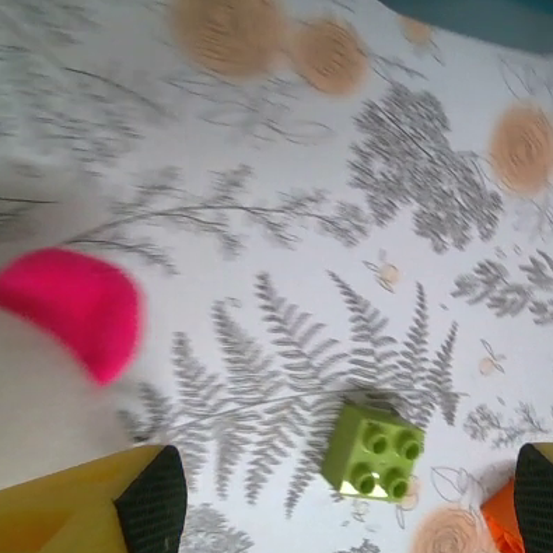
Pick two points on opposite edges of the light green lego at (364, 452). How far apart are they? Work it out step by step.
Real span ~ 3.6 cm
Opposite edges: (331, 440), (412, 471)
Span in the image = sqrt((412 - 331)**2 + (471 - 440)**2) = 87 px
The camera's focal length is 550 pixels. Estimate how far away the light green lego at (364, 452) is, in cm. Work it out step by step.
Distance = focal length * real span / span in the image = 550 * 3.6 / 87 = 22.8 cm
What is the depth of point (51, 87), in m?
0.17
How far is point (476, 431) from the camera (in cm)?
26.5
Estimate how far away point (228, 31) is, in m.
0.19
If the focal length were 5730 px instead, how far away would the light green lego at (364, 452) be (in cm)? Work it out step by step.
Distance = focal length * real span / span in the image = 5730 * 3.6 / 87 = 237.1 cm
